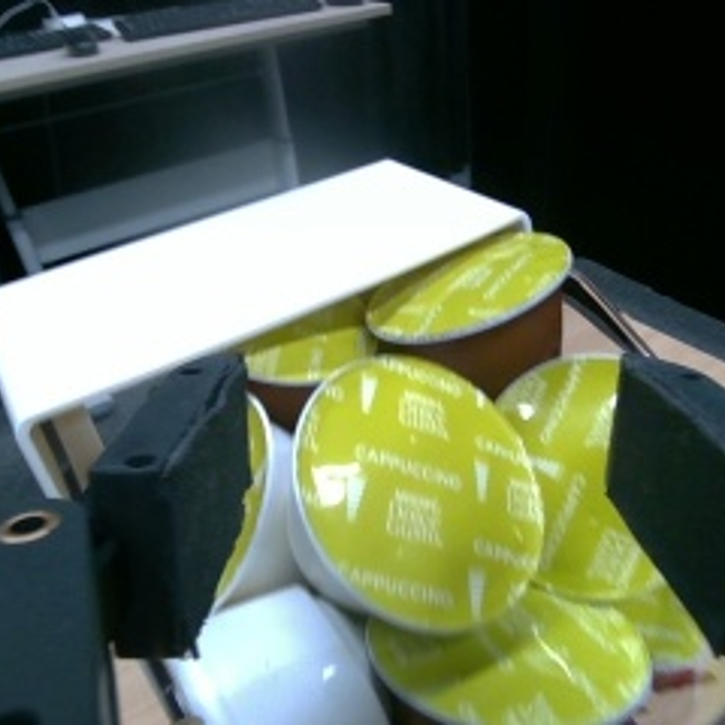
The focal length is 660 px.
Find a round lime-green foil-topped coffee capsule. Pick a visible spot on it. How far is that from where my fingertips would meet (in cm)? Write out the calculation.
Where the fingertips would meet: at (421, 406), depth ≈ 11.4 cm
Round lime-green foil-topped coffee capsule: at (415, 490), depth ≈ 12.0 cm
Ahead = object depth - fingertip depth = 12.0 - 11.4 = 0.6 cm
Right of the fingertips ≈ -0.1 cm
Down from the fingertips ≈ 1.6 cm
Total distance = sqrt(ahead^2 + right^2 + down^2) = sqrt(0.6^2 + (-0.1)^2 + 1.6^2) = 1.7 cm
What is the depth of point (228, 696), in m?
0.111
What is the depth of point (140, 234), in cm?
184.6
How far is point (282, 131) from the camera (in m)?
1.895
